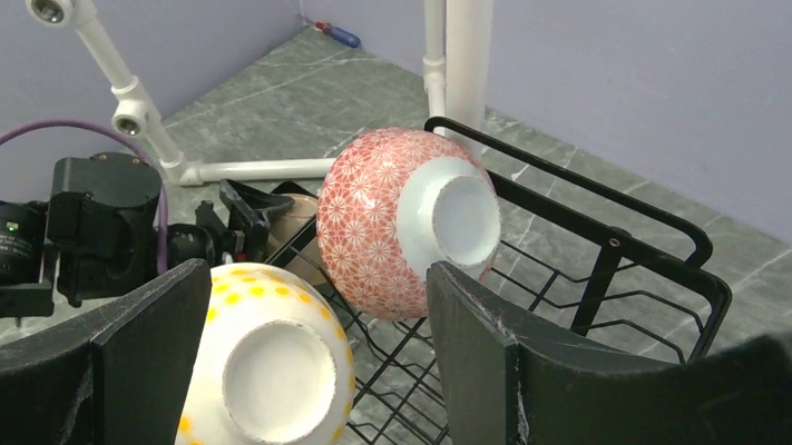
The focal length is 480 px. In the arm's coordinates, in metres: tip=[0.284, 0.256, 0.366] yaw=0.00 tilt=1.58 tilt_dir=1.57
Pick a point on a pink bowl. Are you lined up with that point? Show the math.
Pink bowl: at (379, 225)
Spot straight below the gripper: (359, 394)
Error right in the image: about 0.017 m
Error up in the image: about 0.068 m
Image right, in the arm's axes = (cos(yaw), sin(yaw)) = (cos(0.00), sin(0.00)) = (1.000, 0.000)
Image up, in the arm's axes = (-sin(yaw), cos(yaw)) = (0.000, 1.000)
Move = error right * image right + error up * image up = 0.017 * (1.000, 0.000) + 0.068 * (0.000, 1.000) = (0.017, 0.068) m
Goal = tip + move = (0.284, 0.256) + (0.017, 0.068) = (0.301, 0.324) m
Distance to move = sqrt(0.017^2 + 0.068^2) = 0.070 m
Lined up (within 0.02 m)? 0.070 >= 0.02, so no
